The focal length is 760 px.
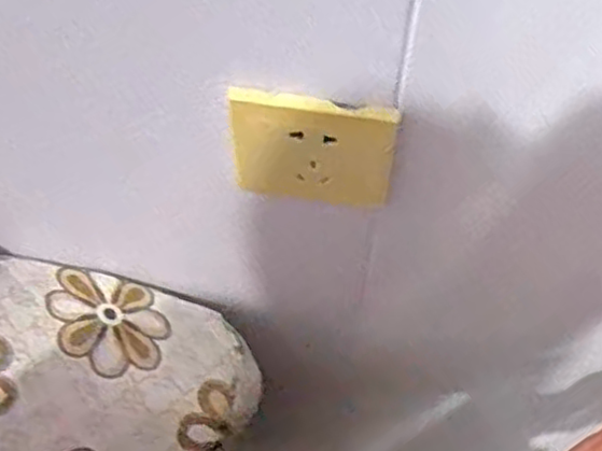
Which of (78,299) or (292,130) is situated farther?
(78,299)

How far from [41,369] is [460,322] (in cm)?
30.3

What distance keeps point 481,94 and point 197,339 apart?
0.289 metres

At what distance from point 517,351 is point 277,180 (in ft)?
0.952

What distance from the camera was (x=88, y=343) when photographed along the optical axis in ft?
1.759

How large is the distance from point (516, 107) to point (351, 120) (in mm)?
79

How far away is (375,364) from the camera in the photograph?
65.8cm

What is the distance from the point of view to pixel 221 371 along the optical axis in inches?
21.02

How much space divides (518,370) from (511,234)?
208 millimetres

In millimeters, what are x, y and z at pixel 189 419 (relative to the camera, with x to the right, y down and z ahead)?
(-75, 131, 527)

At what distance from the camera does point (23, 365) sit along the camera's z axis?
1.703ft

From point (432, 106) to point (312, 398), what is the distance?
0.405 meters

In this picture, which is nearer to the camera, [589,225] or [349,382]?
[589,225]

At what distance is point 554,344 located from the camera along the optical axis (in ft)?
1.912

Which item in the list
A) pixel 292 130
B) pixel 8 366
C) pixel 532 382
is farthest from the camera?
pixel 532 382

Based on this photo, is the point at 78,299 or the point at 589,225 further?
the point at 78,299

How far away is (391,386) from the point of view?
26.57 inches

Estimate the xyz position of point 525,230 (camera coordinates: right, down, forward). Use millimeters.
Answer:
(138, 3, 456)

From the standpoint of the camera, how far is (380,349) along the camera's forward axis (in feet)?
2.101

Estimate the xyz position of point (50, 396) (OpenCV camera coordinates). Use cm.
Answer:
(-16.3, 11.2, 51.7)

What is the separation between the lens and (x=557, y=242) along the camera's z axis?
46.5 centimetres

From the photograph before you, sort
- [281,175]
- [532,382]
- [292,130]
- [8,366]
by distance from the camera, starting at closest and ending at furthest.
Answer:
1. [292,130]
2. [281,175]
3. [8,366]
4. [532,382]

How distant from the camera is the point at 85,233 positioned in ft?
1.844
